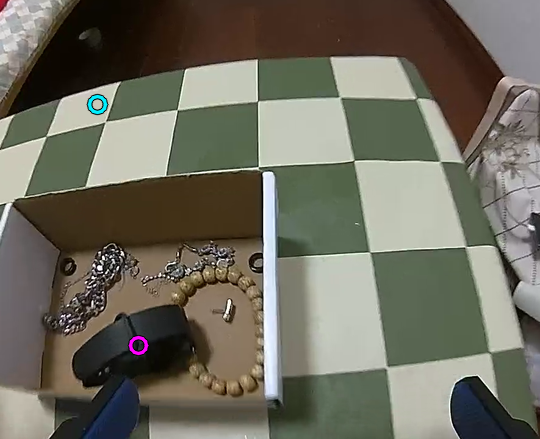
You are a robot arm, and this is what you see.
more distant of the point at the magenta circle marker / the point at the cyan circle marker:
The point at the cyan circle marker
